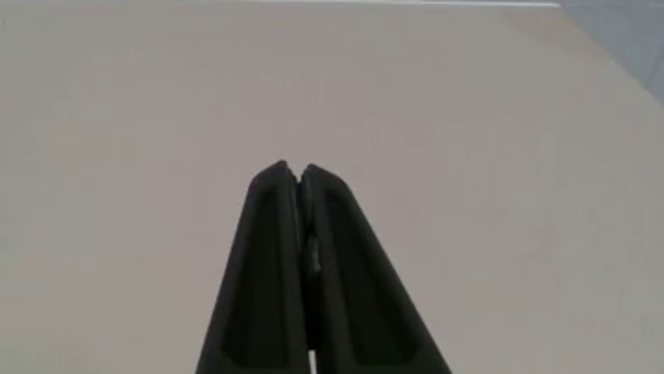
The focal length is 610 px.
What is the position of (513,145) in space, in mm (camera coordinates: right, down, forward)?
(150, -35, 530)

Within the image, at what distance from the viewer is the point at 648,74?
920 millimetres

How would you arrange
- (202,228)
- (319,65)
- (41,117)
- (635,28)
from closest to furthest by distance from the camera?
(202,228) < (41,117) < (319,65) < (635,28)

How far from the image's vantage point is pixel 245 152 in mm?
488

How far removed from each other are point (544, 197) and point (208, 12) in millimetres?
414

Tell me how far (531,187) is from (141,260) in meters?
0.303

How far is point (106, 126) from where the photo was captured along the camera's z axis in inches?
19.59

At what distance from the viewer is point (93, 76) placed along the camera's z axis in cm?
55.7

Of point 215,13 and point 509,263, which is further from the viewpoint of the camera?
point 215,13

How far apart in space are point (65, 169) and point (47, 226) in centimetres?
6.4

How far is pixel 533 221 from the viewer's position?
0.460 metres

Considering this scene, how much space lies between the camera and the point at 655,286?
42.4 centimetres

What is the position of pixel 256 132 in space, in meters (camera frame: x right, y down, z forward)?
(-0.066, -0.046, 0.510)

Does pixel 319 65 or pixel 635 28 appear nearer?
pixel 319 65

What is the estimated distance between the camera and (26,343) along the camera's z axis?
334 mm

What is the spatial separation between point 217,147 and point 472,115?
232 mm

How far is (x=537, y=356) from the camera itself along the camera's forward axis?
0.370m

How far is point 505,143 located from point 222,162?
0.240m

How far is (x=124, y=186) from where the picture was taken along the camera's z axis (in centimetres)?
44.4

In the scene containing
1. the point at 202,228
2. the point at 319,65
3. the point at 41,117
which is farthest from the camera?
the point at 319,65

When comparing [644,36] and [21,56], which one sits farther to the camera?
[644,36]

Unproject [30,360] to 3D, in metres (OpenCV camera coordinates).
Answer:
(-0.175, 0.101, 0.326)

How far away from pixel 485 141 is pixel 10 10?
541 millimetres
